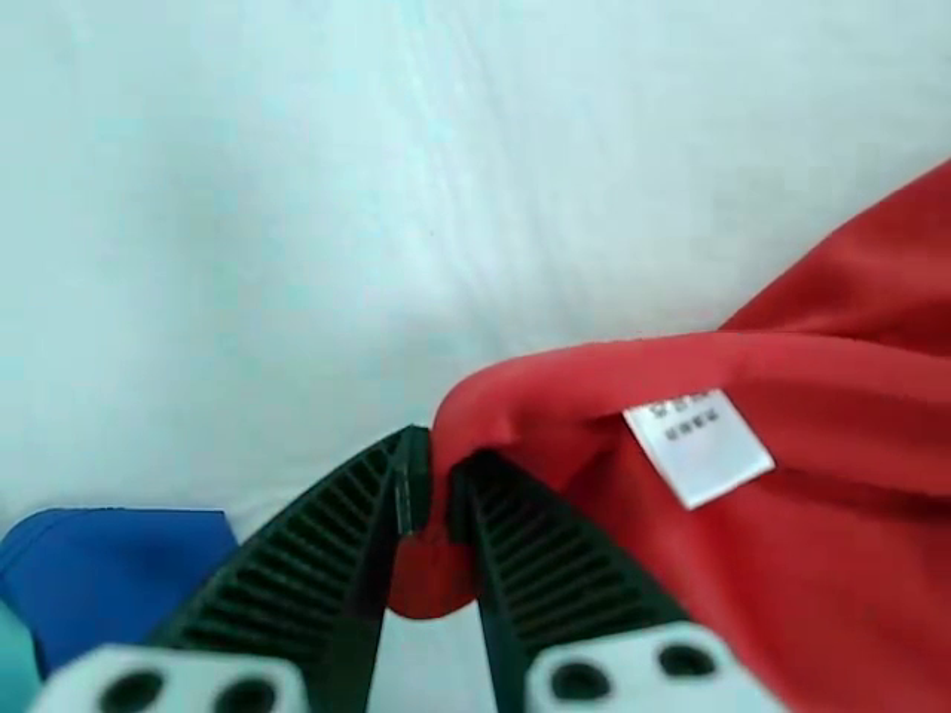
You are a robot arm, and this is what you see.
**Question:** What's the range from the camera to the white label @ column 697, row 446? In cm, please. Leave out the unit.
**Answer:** 13.5

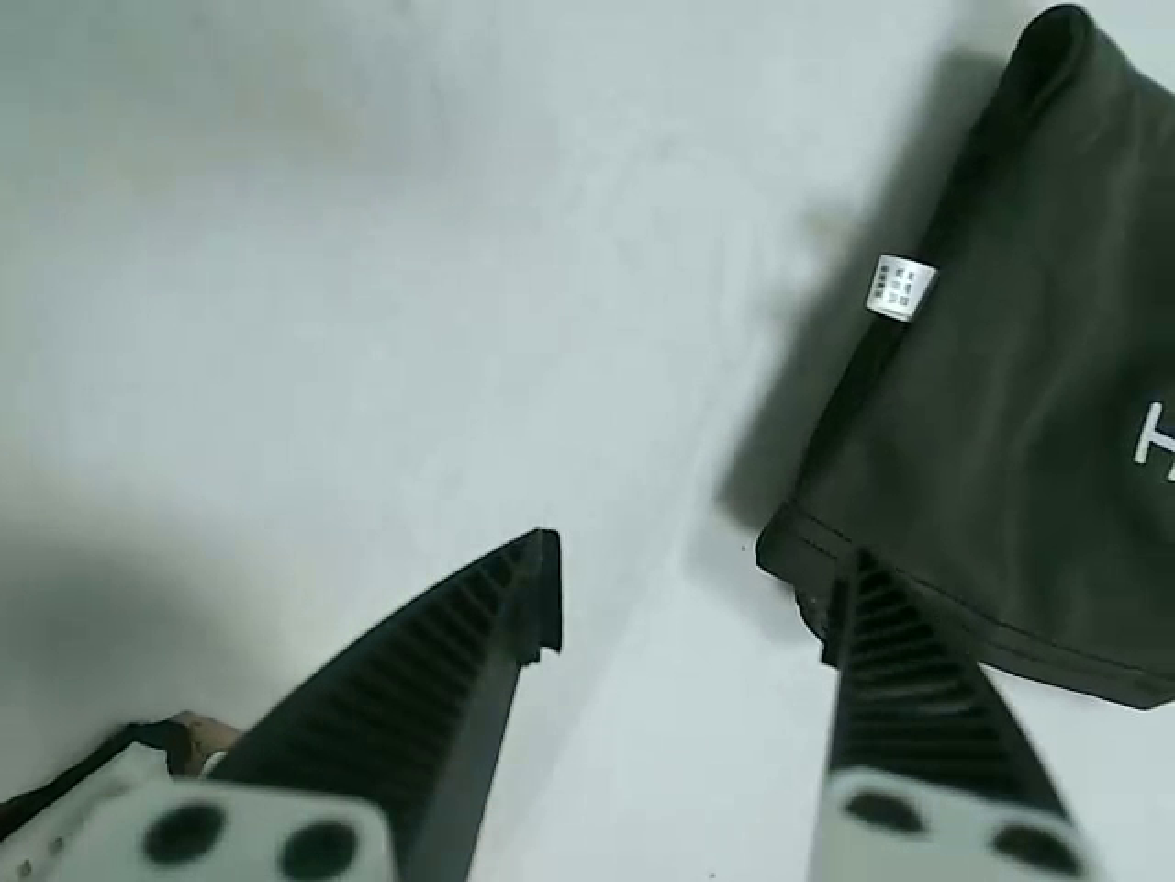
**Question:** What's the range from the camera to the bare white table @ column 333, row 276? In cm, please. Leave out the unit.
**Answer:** 21.8

